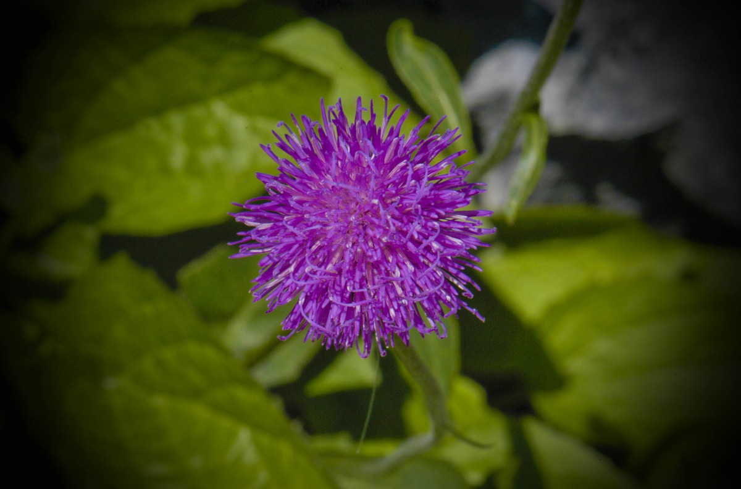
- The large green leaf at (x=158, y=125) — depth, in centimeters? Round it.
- 17 centimeters
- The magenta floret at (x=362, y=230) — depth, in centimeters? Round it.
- 12 centimeters
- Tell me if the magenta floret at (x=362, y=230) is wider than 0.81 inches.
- yes
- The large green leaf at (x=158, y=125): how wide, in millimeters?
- 47 millimeters
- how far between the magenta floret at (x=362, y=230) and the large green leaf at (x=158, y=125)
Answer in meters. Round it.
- 0.07 meters
